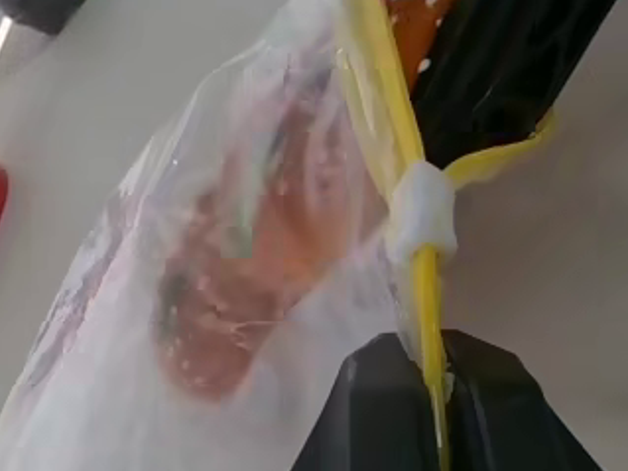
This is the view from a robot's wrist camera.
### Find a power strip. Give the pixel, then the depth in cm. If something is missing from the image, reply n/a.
n/a

